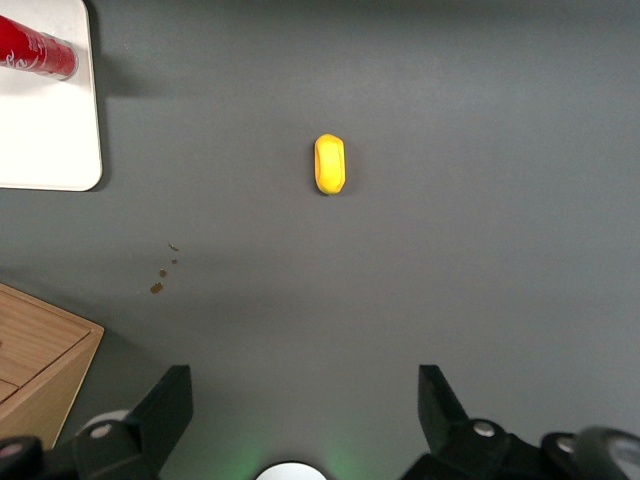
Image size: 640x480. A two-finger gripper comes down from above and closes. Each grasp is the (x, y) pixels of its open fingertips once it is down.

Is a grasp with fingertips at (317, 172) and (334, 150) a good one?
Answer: No

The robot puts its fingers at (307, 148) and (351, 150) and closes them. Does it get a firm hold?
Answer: Yes

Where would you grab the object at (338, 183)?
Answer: [[308, 164], [349, 164]]

